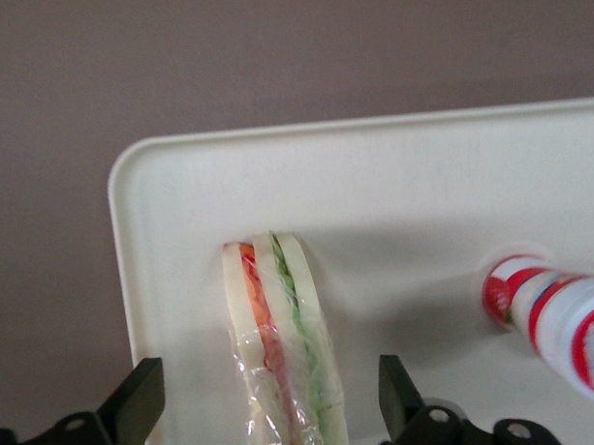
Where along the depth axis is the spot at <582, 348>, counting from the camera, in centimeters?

Approx. 15.6 centimeters.

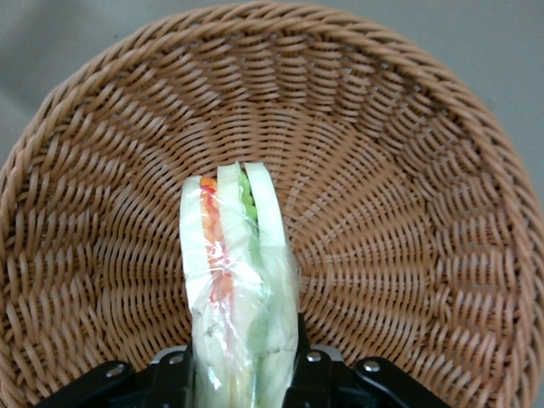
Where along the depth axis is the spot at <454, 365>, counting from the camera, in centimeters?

Approx. 18.9 centimeters.

